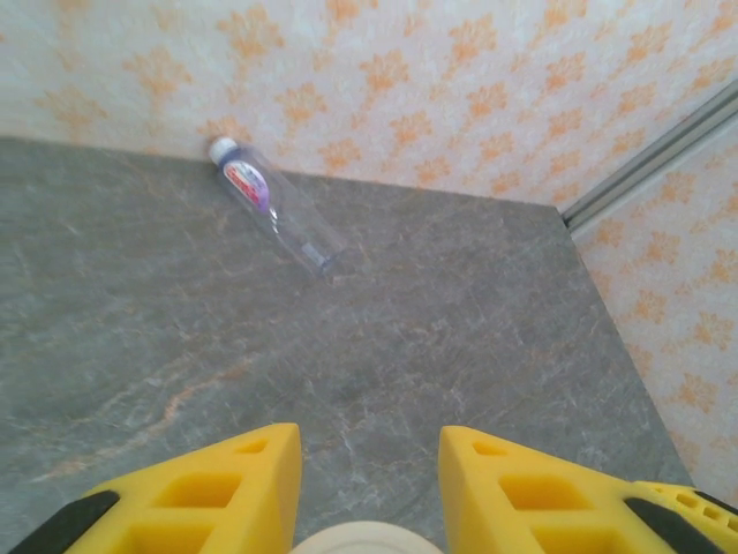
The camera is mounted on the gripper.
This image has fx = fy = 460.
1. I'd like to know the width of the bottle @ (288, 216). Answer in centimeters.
Roughly 5.5 centimeters
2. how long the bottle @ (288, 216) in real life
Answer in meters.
Roughly 0.183 meters
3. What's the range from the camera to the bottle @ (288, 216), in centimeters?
Roughly 46.8 centimeters
